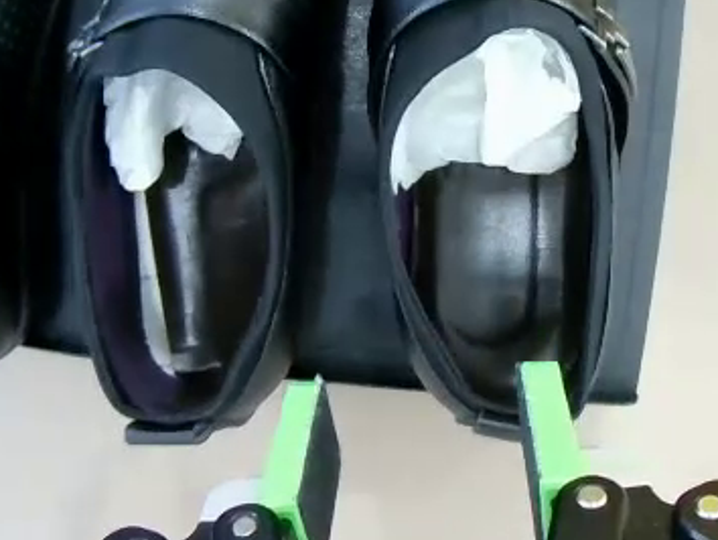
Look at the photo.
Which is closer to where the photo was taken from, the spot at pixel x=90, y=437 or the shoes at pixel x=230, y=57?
shoes at pixel x=230, y=57
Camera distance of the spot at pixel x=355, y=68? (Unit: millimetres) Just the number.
269
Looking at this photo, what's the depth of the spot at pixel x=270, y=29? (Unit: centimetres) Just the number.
19
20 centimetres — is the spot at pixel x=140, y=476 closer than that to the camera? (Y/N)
N
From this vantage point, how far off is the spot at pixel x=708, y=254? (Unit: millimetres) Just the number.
343
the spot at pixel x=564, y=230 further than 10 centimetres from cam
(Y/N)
Y
